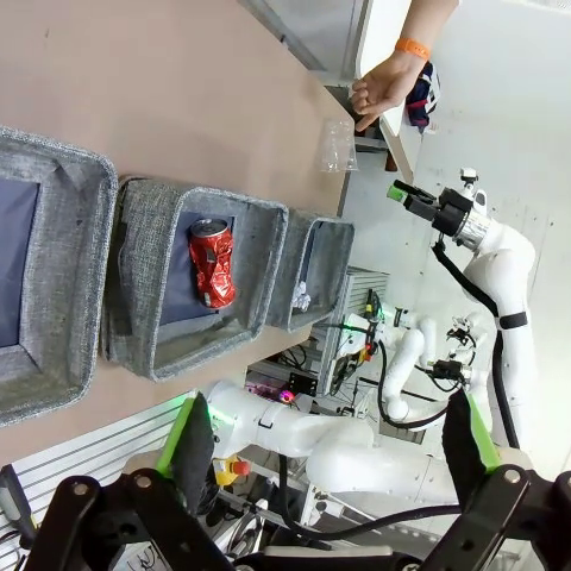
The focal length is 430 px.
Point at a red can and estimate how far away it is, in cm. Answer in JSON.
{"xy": [211, 243], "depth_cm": 55.4}
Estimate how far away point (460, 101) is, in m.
3.09
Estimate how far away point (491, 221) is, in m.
0.82
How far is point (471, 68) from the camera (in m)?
2.44
